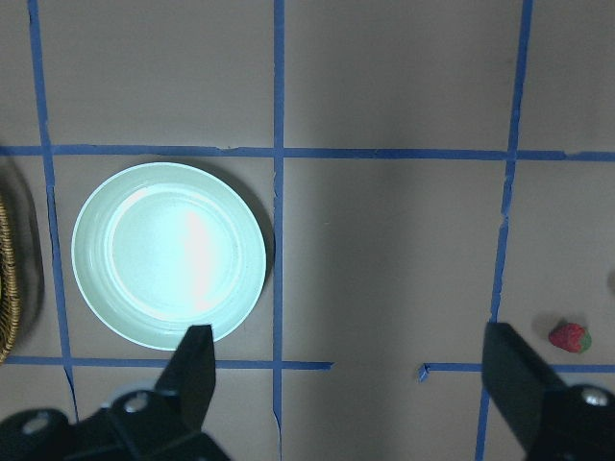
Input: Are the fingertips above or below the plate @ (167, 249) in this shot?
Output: below
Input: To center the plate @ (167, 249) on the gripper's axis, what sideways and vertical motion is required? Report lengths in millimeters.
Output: left 175, down 48
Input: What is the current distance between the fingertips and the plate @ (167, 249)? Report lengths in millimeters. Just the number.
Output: 358
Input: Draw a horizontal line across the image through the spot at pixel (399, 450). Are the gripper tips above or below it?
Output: above
